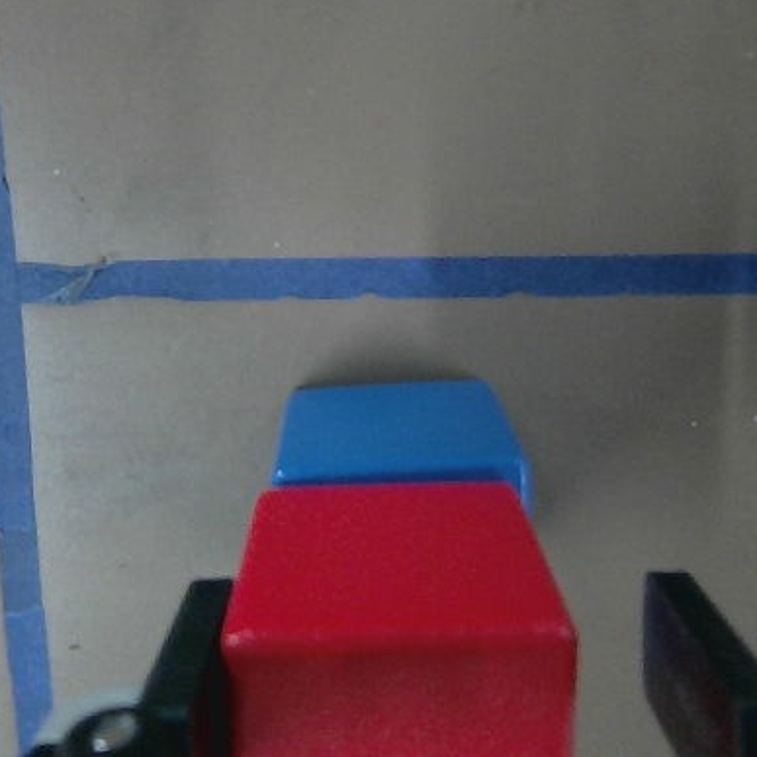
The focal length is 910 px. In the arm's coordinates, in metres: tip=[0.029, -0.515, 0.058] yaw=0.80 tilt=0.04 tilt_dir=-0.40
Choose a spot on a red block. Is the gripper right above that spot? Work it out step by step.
Red block: at (398, 628)
Where the gripper would land: (436, 615)
Error right in the image: about -0.008 m
Error up in the image: about 0.013 m
Image right, in the arm's axes = (cos(yaw), sin(yaw)) = (cos(0.80), sin(0.80)) = (0.697, 0.717)
Image up, in the arm's axes = (-sin(yaw), cos(yaw)) = (-0.717, 0.697)
Move = error right * image right + error up * image up = -0.008 * (0.697, 0.717) + 0.013 * (-0.717, 0.697) = (-0.015, 0.003) m
New position = tip + move = (0.029, -0.515) + (-0.015, 0.003) = (0.014, -0.512) m
Length of the move = sqrt((-0.015)^2 + 0.003^2) = 0.015 m
Lined up (within 0.02 m)? 0.015 < 0.02, so yes
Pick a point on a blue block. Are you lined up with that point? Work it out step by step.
Blue block: at (411, 433)
Where the gripper would land: (436, 615)
Error right in the image: about -0.002 m
Error up in the image: about 0.023 m
Image right, in the arm's axes = (cos(yaw), sin(yaw)) = (cos(0.80), sin(0.80)) = (0.697, 0.717)
Image up, in the arm's axes = (-sin(yaw), cos(yaw)) = (-0.717, 0.697)
Move = error right * image right + error up * image up = -0.002 * (0.697, 0.717) + 0.023 * (-0.717, 0.697) = (-0.018, 0.015) m
New position = tip + move = (0.029, -0.515) + (-0.018, 0.015) = (0.011, -0.500) m
Length of the move = sqrt((-0.018)^2 + 0.015^2) = 0.023 m
Lined up (within 0.02 m)? 0.023 >= 0.02, so no
